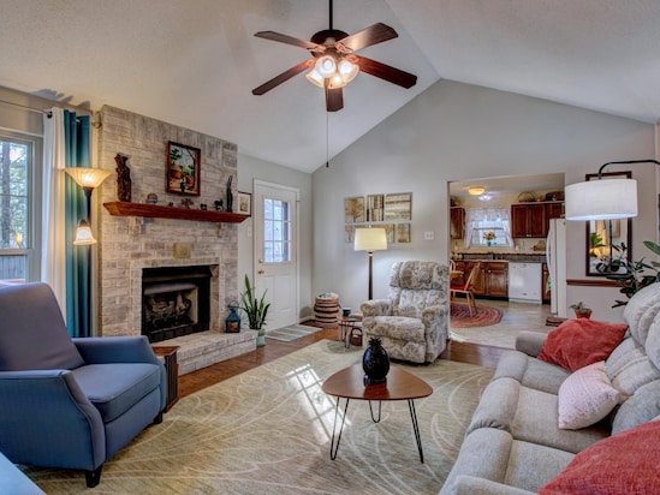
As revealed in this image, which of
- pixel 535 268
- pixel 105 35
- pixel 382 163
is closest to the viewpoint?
pixel 105 35

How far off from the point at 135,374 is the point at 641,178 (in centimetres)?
510

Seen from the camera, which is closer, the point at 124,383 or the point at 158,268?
the point at 124,383

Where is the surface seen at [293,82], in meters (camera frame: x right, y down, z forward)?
(-0.40, -1.84, 4.09)

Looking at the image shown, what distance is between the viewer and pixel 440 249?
5016 mm

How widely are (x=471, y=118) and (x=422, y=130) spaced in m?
0.67

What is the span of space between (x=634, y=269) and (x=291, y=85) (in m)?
3.70

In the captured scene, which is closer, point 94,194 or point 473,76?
point 94,194

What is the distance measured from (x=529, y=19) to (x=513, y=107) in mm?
2080

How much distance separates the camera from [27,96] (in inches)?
119

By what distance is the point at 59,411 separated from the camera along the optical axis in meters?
1.91

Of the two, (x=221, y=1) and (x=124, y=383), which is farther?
(x=221, y=1)

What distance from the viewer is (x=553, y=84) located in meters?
3.74

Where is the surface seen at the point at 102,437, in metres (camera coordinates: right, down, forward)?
(-1.21, 1.02, 1.98)

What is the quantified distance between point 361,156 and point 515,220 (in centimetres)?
442

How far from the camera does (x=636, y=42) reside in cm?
244

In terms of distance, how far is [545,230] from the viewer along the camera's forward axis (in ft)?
25.2

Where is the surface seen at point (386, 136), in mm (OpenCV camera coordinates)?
(845, -1659, 5460)

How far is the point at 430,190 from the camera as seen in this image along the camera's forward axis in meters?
5.11

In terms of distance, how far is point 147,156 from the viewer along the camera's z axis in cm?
374

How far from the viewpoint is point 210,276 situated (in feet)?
14.7

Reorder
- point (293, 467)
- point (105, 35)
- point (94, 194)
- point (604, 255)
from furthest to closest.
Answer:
1. point (604, 255)
2. point (94, 194)
3. point (105, 35)
4. point (293, 467)

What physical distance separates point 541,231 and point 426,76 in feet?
15.7
